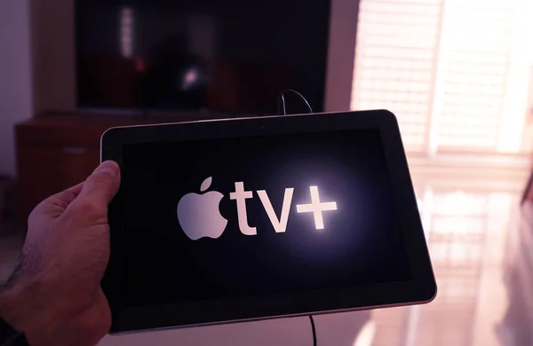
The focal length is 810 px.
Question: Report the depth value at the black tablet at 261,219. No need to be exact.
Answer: approximately 26 inches

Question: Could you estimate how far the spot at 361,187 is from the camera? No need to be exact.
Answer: approximately 27 inches

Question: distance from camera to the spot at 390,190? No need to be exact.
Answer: approximately 27 inches

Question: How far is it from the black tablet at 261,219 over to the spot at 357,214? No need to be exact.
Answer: approximately 3 inches

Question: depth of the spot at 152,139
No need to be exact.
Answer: approximately 27 inches

